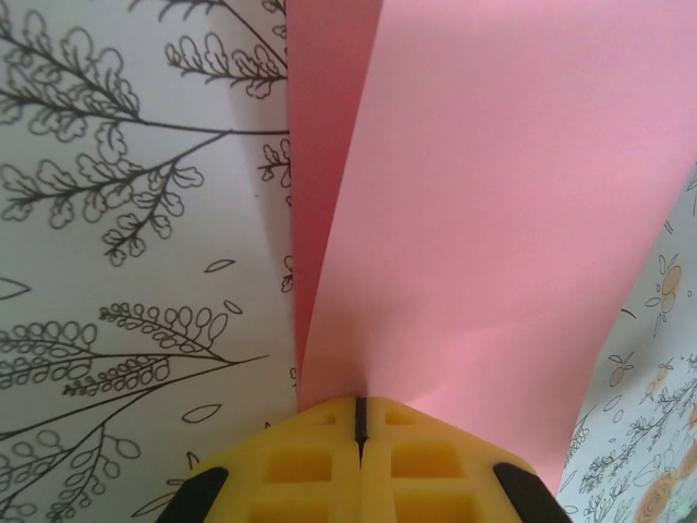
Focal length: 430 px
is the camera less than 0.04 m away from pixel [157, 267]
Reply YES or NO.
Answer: NO
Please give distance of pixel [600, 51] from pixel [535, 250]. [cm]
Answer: 5.1 cm
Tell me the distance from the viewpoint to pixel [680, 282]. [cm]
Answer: 16.5 cm
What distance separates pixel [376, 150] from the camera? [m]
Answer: 0.079 m
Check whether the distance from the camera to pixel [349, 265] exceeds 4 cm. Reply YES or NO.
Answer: YES
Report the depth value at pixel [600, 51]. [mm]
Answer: 104 mm
